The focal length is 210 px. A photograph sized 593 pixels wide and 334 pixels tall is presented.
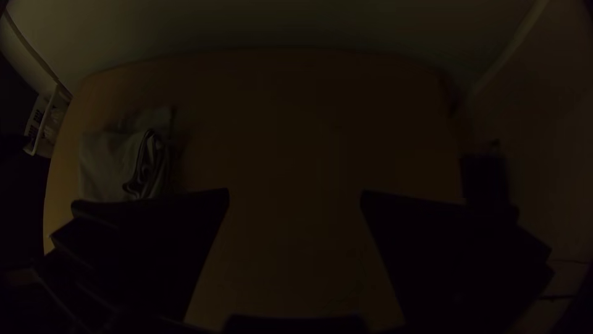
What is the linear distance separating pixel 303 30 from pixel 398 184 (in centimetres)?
36.9

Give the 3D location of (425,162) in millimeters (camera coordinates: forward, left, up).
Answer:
(335, -237, -39)

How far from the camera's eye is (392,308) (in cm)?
23.9

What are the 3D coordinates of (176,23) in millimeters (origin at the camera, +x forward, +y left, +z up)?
(393, 283, 283)

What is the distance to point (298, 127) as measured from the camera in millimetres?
369

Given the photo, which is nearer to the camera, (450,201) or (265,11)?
(450,201)

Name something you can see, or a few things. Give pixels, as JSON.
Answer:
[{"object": "shirt", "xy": [108, 163]}]

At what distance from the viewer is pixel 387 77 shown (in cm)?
41.3

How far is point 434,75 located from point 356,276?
0.467 meters

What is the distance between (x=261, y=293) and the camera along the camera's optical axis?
0.262m

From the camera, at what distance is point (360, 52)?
0.470 meters

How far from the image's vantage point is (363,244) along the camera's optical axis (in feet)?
0.947

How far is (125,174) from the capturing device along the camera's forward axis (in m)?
0.291

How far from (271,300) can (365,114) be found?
0.357 m

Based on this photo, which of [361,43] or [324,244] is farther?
[361,43]

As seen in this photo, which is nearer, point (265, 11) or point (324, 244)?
point (324, 244)

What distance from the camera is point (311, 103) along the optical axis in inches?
15.27

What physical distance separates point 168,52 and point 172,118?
24.4 centimetres
